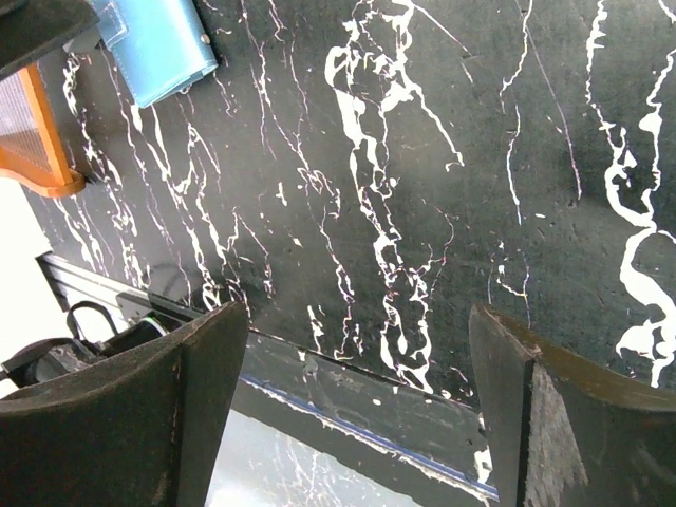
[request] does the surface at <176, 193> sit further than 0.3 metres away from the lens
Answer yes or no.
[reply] Yes
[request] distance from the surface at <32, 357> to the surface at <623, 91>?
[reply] Around 0.495 metres
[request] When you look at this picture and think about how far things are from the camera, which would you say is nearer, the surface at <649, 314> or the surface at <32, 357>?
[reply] The surface at <649, 314>
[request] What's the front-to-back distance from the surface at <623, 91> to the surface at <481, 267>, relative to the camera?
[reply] Around 0.072 metres
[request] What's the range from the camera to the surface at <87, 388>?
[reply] Around 0.081 metres
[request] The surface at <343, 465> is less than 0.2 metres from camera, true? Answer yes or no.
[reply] No
